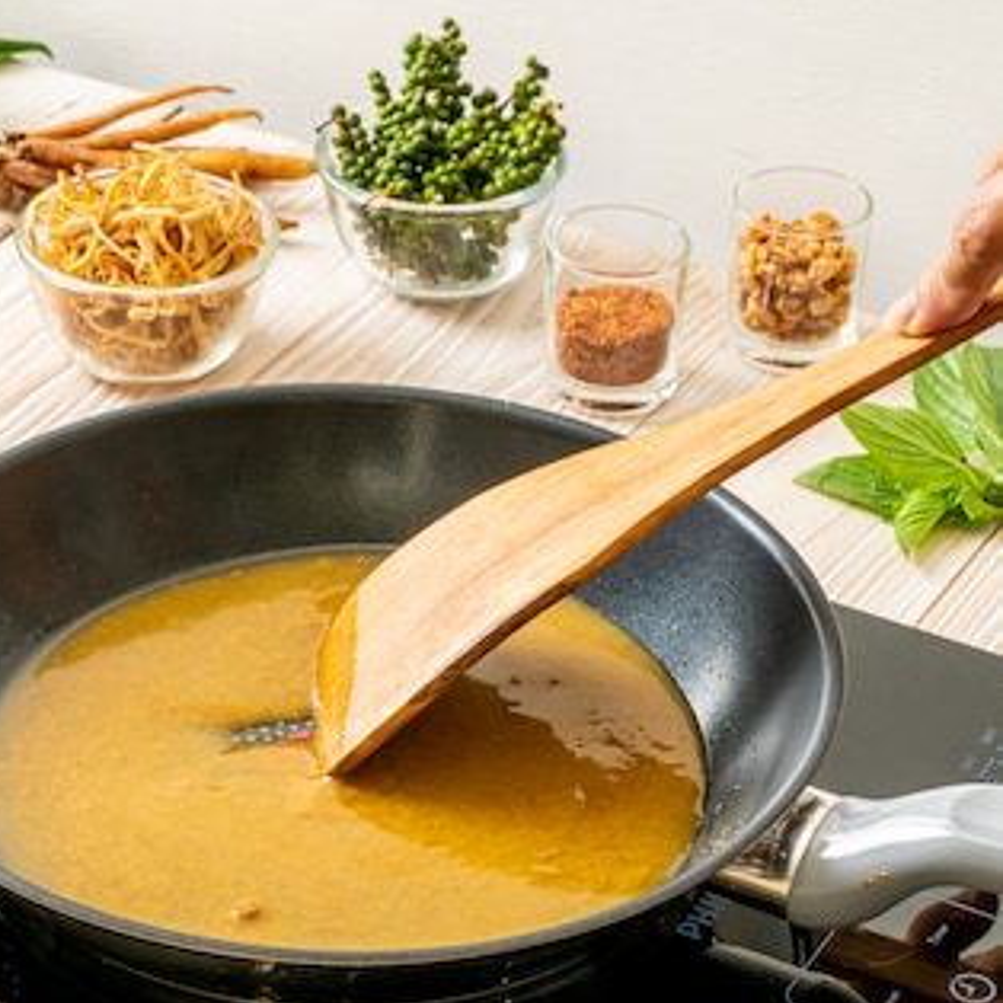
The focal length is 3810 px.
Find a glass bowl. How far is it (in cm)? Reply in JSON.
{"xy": [148, 311], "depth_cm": 130.2}
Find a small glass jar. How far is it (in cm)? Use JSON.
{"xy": [614, 308], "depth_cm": 129.8}
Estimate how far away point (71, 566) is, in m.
1.121
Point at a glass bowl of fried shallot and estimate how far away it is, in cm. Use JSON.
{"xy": [148, 269], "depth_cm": 131.1}
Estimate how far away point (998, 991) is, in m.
1.005
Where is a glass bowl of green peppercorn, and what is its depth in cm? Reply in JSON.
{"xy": [442, 174], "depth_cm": 134.4}
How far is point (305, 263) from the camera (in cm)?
140.4
